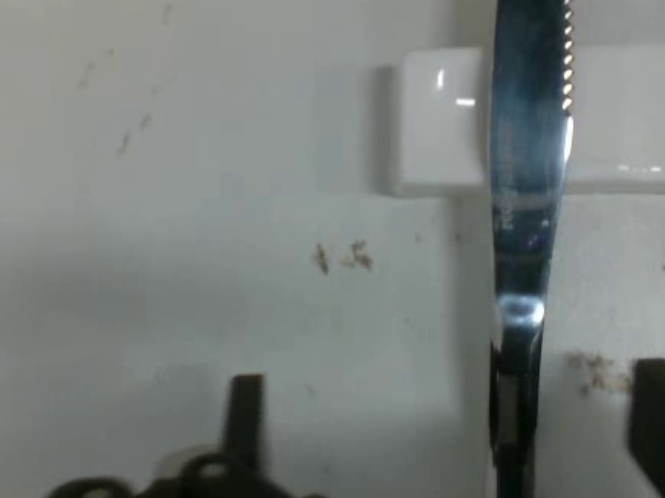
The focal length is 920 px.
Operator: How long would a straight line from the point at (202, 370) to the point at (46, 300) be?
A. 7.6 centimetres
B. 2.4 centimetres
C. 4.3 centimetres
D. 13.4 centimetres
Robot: C
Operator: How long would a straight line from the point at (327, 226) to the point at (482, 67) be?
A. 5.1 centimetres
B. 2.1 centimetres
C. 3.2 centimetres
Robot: A
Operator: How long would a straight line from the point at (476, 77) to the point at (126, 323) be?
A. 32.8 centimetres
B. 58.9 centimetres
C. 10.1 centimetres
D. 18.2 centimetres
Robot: C
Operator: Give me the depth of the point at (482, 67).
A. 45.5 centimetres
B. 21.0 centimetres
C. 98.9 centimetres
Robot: B
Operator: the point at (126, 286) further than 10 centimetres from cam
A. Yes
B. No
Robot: A
